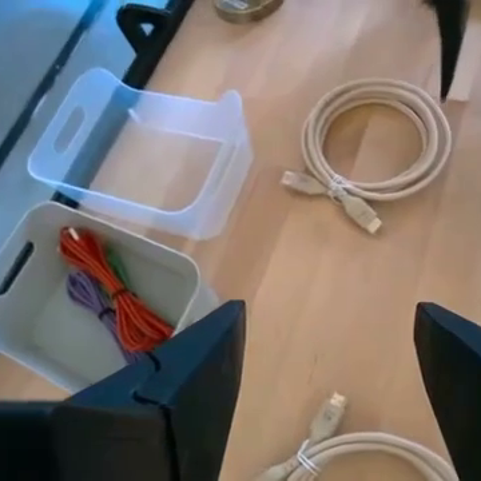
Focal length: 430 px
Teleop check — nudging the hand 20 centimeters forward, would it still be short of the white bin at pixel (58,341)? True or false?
true
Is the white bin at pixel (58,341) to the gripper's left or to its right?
left
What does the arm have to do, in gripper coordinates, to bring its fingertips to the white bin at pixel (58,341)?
24.1 centimeters to the left, then 18.2 centimeters down, then 27.3 centimeters forward
